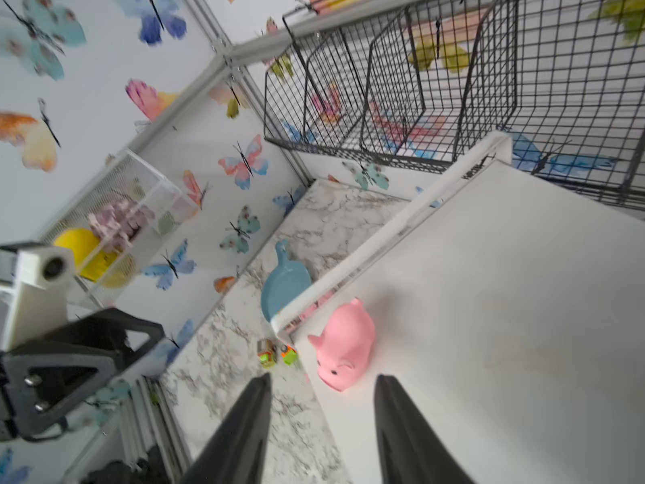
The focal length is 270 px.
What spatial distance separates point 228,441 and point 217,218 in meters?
0.780

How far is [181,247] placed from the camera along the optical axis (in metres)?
0.737

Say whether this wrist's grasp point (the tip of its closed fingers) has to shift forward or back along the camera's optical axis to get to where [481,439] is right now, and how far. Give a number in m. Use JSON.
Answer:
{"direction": "forward", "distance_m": 0.031}

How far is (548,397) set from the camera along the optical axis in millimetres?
124

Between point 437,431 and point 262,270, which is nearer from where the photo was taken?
point 437,431

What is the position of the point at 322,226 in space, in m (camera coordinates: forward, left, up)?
(0.749, 0.001, 0.041)

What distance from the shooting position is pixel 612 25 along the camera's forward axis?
0.244 m

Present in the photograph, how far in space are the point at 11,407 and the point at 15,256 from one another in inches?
4.25

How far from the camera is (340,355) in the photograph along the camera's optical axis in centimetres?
15.5

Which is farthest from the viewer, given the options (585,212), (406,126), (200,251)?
(200,251)

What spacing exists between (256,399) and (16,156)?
716 mm

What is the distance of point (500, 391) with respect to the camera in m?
0.132

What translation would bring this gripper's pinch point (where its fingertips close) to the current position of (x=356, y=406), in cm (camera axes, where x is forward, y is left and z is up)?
(6.1, -2.1, -3.8)

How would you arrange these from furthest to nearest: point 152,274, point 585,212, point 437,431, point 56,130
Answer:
point 152,274 → point 56,130 → point 585,212 → point 437,431

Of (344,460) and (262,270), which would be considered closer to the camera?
(344,460)

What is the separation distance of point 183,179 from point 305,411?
0.581 metres

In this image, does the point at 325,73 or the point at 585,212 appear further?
the point at 325,73

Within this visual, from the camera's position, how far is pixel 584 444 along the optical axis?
11.2 cm

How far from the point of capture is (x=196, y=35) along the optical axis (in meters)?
0.607

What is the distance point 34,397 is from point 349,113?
22.18 inches

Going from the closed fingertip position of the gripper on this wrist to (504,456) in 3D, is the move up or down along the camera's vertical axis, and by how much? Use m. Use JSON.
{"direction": "down", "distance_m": 0.037}

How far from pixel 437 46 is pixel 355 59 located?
0.127m

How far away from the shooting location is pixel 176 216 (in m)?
0.558

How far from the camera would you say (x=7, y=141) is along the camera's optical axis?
1.572ft

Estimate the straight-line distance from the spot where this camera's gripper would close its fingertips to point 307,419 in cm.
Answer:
47.4

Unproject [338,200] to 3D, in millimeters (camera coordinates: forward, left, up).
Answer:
(777, -44, 111)

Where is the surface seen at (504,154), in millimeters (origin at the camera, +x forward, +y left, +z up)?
(198, -130, 59)
